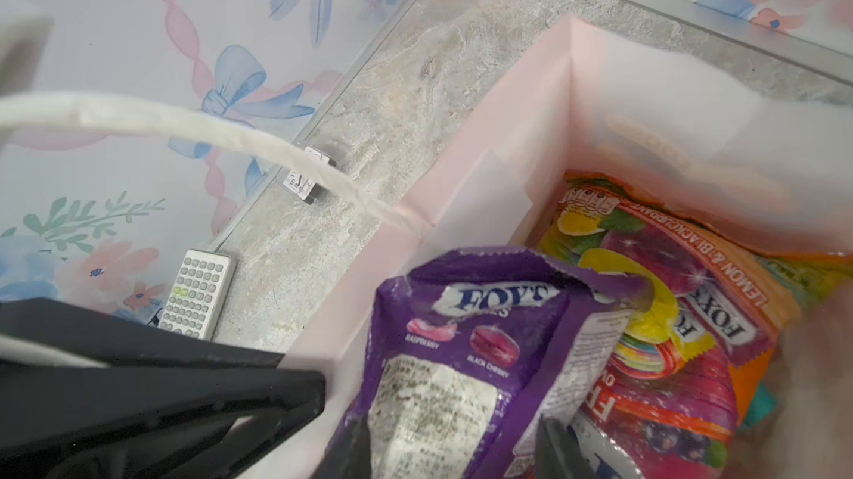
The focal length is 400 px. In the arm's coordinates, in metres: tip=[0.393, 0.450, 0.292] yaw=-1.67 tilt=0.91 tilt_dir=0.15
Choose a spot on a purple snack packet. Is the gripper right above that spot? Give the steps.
Purple snack packet: pixel (455, 348)
Spot straight below the gripper: (493, 424)
Error right in the image ~ -0.006 m
Error up in the image ~ 0.021 m
Image right, in the arm's axes = (cos(yaw), sin(yaw)) = (cos(-1.67), sin(-1.67)) = (-0.099, -0.995)
Image up, in the arm's axes = (-sin(yaw), cos(yaw)) = (0.995, -0.099)
Move = error right * image right + error up * image up = -0.006 * (-0.099, -0.995) + 0.021 * (0.995, -0.099) = (0.021, 0.004) m
New position = tip + move = (0.393, 0.450) + (0.021, 0.004) = (0.414, 0.454) m
Length of the move = sqrt(0.021**2 + 0.004**2) = 0.021 m
Lined up (within 0.02 m)? 0.021 >= 0.02, so no
